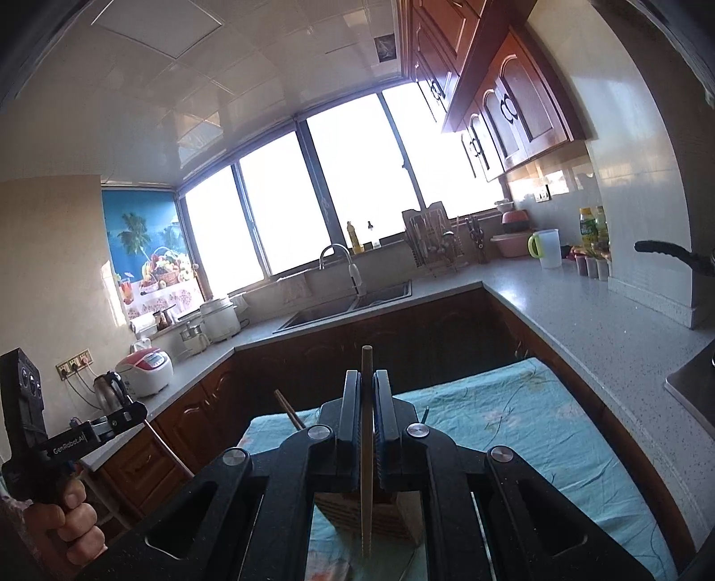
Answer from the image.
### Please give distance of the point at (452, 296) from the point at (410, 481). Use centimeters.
Roughly 123.3 cm.

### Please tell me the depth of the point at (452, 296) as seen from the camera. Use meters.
Roughly 1.228 m.

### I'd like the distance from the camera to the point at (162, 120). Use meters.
Roughly 1.040 m.

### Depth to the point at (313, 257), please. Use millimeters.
Roughly 2060 mm.

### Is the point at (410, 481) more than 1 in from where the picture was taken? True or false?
True.

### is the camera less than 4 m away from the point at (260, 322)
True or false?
True.

